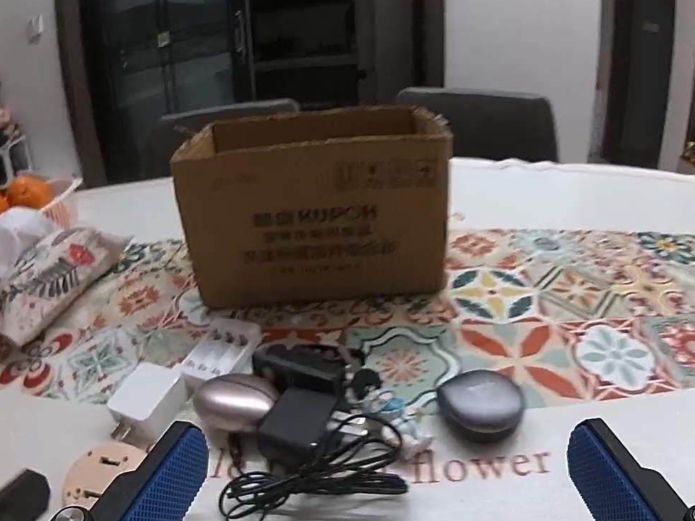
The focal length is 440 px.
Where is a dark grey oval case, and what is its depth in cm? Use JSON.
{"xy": [481, 404], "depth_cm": 26.4}
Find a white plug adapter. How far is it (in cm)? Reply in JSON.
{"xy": [144, 394], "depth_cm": 27.7}
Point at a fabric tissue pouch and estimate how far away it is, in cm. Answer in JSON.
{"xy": [45, 271], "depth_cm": 37.5}
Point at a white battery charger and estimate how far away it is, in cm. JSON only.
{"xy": [227, 348], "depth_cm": 34.3}
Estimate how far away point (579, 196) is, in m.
0.627
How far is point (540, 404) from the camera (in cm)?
29.4
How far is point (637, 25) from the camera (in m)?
2.556
